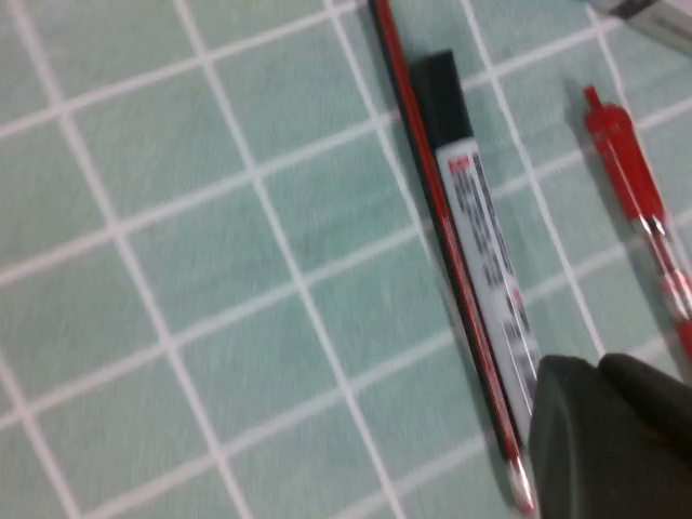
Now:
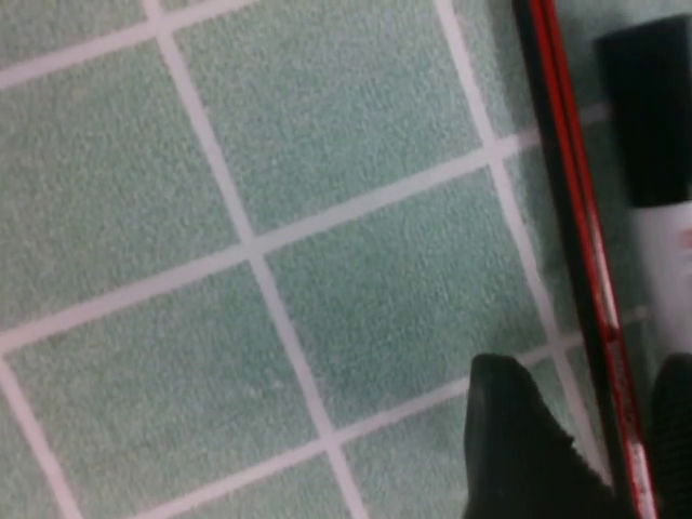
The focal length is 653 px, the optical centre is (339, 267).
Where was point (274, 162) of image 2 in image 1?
[264, 129]
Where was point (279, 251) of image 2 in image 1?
[269, 175]
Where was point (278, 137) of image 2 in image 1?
[266, 116]
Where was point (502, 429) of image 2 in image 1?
on the gripper
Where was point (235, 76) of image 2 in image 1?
[243, 86]
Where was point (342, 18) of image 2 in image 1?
[295, 57]
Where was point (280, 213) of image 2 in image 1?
[269, 155]
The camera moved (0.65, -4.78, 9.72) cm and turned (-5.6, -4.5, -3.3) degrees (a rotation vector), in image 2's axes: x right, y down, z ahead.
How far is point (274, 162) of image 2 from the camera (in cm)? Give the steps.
In image 1: (264, 129)
Lens distortion: small
Corrected for the turn = (264, 129) rotated by (5.6, 4.5, 3.3) degrees = (324, 59)
Disparity in y = 59 - 162 = -103 px
Pixels from centre = 59 - 267 = -208 px
Depth = (focal length * move down - pixels from centre * move ahead) / disparity = (653 * (-4.78) - (-208) * 9.72) / (-103) = (-3121.34 - (-2021.76)) / (-103) = -1099.58 / (-103) = 10.7 cm
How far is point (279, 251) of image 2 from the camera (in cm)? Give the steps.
In image 1: (269, 175)
Lens distortion: small
Corrected for the turn = (269, 175) rotated by (5.6, 4.5, 3.3) degrees = (327, 107)
Disparity in y = 107 - 251 = -144 px
Pixels from centre = 107 - 267 = -160 px
Depth = (focal length * move down - pixels from centre * move ahead) / disparity = (653 * (-4.78) - (-160) * 9.72) / (-144) = (-3121.34 - (-1555.2)) / (-144) = -1566.14 / (-144) = 10.9 cm
